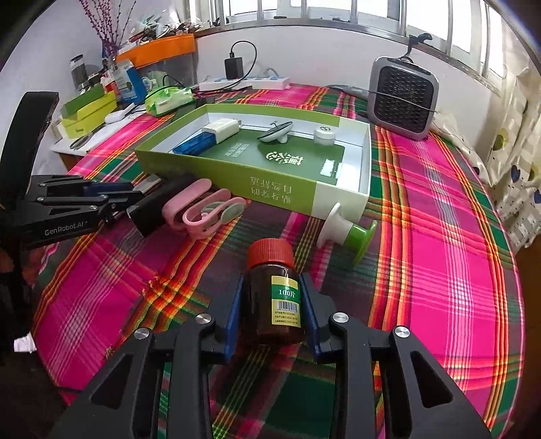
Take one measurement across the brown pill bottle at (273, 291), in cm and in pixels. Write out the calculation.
Actual size ≈ 2.8 cm
Edge pixels: (242, 292), (299, 291)
Apparent size = √((299 - 242)² + (292 - 291)²) = 57 px
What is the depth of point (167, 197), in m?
0.152
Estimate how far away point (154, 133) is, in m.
0.303
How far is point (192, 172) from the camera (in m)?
0.175
